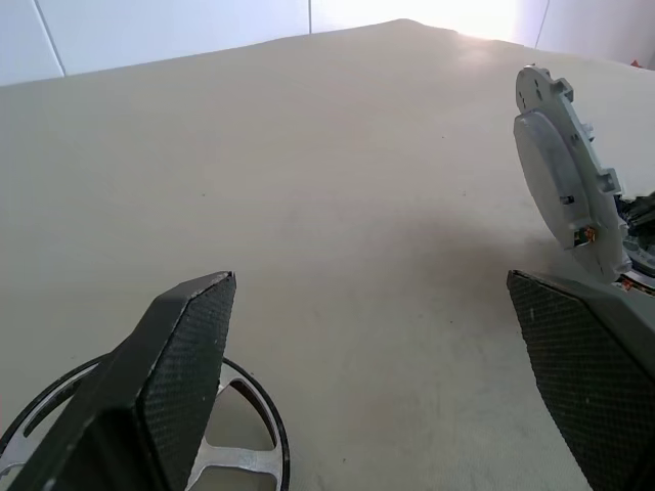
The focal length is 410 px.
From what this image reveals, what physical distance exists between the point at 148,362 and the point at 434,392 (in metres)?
0.136

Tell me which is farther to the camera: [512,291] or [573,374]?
[512,291]

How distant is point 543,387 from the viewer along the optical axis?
88 millimetres

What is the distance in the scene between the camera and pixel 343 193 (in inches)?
11.51

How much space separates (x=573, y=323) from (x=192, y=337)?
7.1cm

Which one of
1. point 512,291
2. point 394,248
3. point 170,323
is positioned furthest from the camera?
point 394,248

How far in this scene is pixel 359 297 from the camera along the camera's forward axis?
0.211 metres

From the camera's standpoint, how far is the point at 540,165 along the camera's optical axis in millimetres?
162

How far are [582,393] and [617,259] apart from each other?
98 mm

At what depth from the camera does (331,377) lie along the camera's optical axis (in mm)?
173

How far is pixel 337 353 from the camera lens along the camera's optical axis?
0.601 ft

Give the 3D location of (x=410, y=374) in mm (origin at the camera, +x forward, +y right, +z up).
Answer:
(175, 35, -55)

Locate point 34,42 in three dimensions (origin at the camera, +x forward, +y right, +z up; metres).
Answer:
(0.514, -0.389, 0.270)

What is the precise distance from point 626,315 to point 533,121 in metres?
0.119

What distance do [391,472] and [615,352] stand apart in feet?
0.343

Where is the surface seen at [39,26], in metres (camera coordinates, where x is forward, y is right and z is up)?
(0.509, -0.378, 0.289)

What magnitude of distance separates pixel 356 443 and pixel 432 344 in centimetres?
6.0

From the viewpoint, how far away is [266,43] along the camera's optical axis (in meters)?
0.700

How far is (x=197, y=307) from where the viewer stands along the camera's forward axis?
7.8 centimetres

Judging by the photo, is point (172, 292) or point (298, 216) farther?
point (298, 216)

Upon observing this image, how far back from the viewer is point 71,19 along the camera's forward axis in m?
0.524

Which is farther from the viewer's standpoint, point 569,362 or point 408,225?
point 408,225

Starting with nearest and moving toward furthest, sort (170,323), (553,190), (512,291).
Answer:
(170,323) < (512,291) < (553,190)
